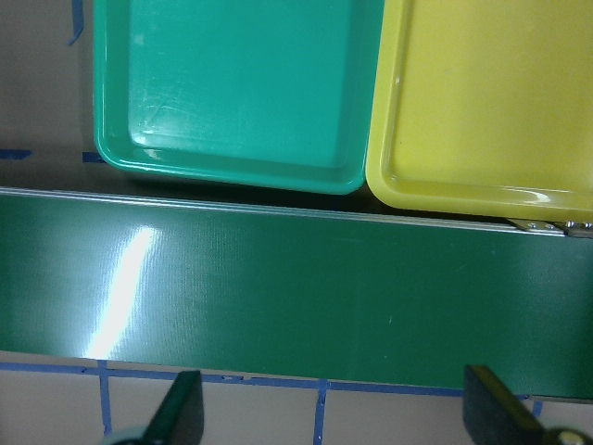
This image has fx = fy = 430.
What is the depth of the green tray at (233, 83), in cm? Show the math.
True span ≈ 24.6 cm
Opposite edges: (94, 97), (372, 97)
Apparent span = 372 - 94 = 278 px
Distance from the camera = focal length * true span / apparent span = 430 * 24.6 / 278 = 38.1 cm
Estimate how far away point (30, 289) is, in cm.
37.7
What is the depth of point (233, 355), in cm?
38.6
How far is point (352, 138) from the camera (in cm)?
40.0
